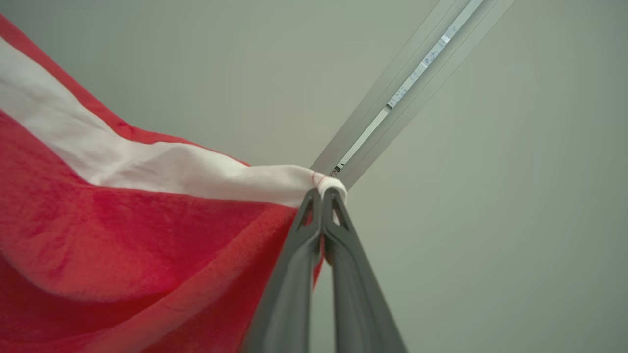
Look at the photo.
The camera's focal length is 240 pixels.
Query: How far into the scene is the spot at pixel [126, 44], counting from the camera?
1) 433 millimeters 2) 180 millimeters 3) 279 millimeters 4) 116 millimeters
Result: 1)
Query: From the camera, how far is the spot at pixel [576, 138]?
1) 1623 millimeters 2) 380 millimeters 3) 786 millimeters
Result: 2)
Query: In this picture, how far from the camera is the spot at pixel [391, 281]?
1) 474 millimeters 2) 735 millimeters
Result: 1)
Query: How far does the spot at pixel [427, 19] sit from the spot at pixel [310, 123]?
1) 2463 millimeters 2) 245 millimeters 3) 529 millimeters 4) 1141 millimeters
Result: 2)
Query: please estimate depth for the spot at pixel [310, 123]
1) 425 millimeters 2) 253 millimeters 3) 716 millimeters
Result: 1)
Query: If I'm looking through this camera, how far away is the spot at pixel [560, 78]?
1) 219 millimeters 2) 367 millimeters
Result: 2)
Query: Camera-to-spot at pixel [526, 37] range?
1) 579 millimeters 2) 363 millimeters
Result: 2)
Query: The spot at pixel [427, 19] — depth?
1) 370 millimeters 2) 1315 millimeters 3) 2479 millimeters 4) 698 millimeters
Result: 1)
